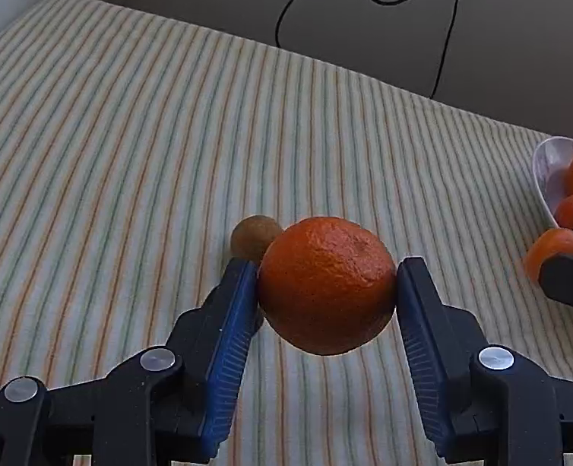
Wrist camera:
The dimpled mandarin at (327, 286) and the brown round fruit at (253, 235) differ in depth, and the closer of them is the dimpled mandarin.
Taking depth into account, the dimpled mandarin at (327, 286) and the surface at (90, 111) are 7.7 inches apart.
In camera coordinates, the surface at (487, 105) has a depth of 22.8 inches.
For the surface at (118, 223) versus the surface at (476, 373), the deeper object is the surface at (118, 223).
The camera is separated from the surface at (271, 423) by 6.8 inches.
